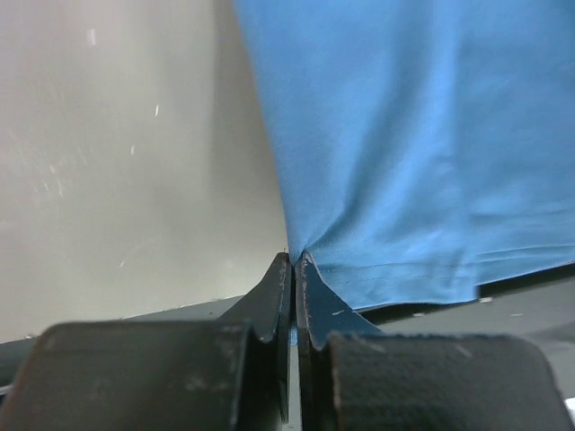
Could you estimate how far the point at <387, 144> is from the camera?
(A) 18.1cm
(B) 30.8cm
(A)
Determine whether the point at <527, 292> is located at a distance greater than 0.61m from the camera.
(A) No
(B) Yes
(A)
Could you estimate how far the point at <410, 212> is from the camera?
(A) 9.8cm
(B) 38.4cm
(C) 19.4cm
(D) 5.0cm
(C)
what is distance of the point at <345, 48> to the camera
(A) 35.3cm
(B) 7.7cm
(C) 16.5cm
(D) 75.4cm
(C)
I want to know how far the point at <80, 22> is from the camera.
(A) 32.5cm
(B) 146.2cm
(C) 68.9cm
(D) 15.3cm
(D)
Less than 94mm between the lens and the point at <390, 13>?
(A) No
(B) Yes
(A)
